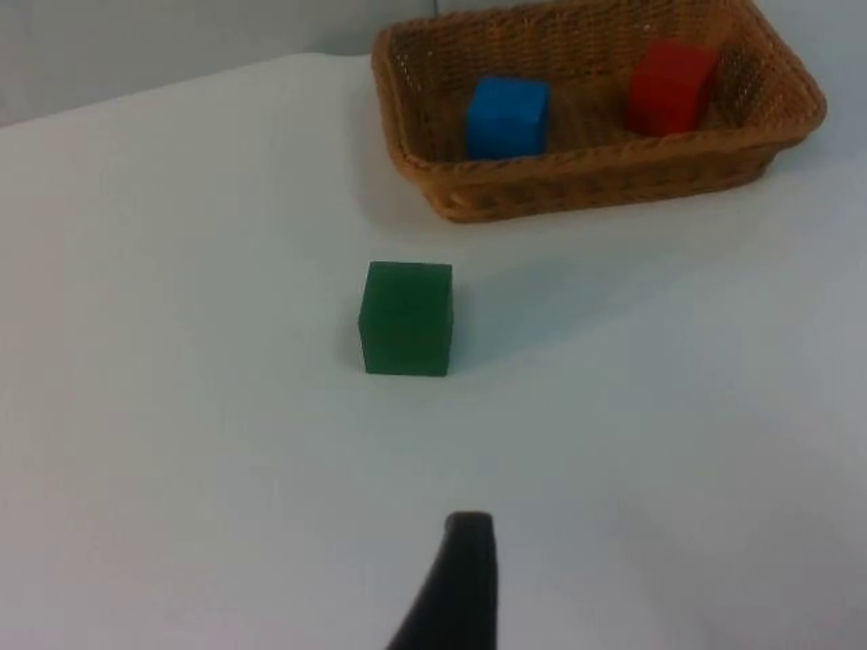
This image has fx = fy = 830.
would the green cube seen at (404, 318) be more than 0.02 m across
Yes
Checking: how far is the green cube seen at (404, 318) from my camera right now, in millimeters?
466 mm
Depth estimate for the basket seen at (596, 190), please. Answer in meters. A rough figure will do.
0.57 m
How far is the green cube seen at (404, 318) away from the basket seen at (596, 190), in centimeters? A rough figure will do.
19 cm
